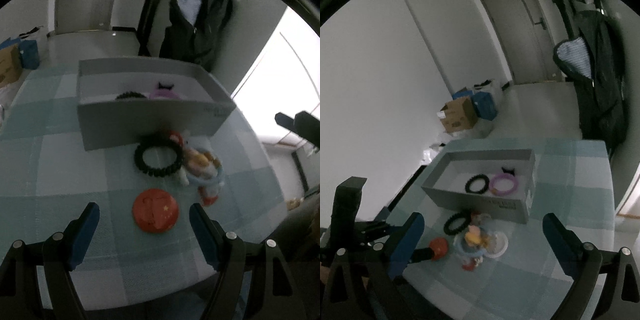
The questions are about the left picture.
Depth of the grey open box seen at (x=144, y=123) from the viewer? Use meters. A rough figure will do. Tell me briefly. 0.14 meters or so.
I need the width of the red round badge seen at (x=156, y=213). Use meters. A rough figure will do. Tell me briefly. Just about 0.04 meters.
